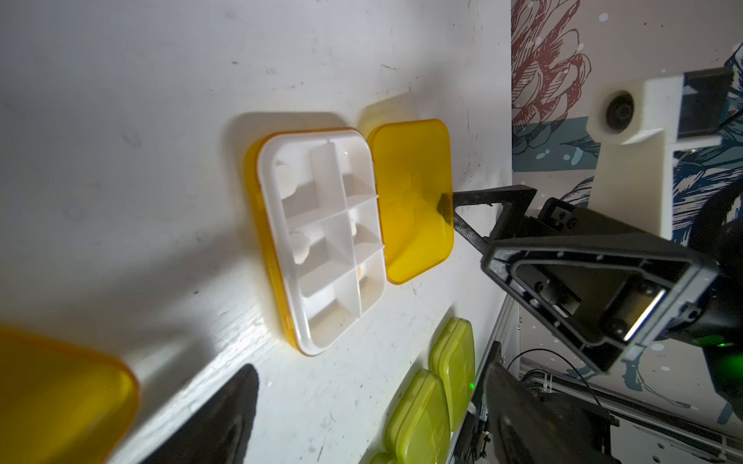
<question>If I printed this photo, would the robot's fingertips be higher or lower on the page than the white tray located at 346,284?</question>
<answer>Lower.</answer>
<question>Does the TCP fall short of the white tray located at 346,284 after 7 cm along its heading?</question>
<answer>No.</answer>
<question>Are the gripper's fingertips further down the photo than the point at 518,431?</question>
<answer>No.</answer>
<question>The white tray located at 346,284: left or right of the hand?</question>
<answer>left</answer>
